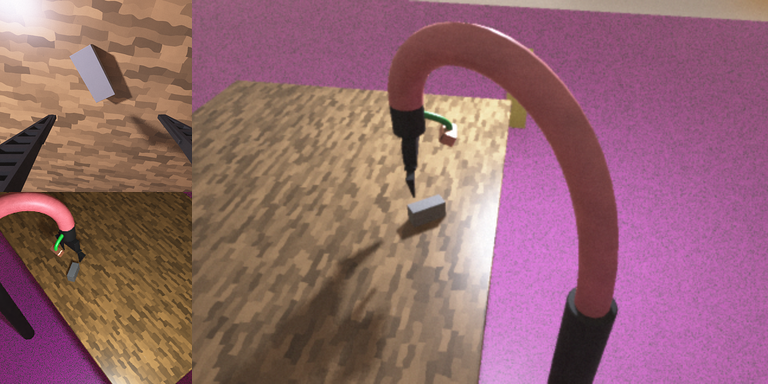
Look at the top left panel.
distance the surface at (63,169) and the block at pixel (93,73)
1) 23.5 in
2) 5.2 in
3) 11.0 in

3

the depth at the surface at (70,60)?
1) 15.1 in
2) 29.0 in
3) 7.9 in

3

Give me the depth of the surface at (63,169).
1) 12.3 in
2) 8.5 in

1

